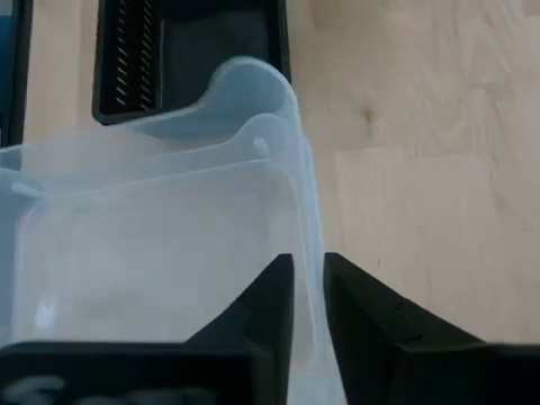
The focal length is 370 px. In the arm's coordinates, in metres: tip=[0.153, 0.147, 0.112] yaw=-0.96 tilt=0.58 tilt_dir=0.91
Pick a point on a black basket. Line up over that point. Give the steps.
Black basket: at (169, 39)
Where the gripper would land: (326, 271)
Offset right in the picture: about -0.114 m
Offset up in the picture: about 0.174 m
Picture right, in the arm's axes = (cos(yaw), sin(yaw)) = (cos(-0.96), sin(-0.96)) = (0.574, -0.819)
Picture up, in the arm's axes = (-sin(yaw), cos(yaw)) = (0.819, 0.574)
Move = offset right * picture right + offset up * picture up = -0.114 * (0.574, -0.819) + 0.174 * (0.819, 0.574) = (0.077, 0.193) m
Goal = tip + move = (0.153, 0.147) + (0.077, 0.193) = (0.230, 0.340) m
Distance to move = sqrt(0.077^2 + 0.193^2) = 0.208 m
Lined up already (within 0.02 m)? 0.208 >= 0.02, so no
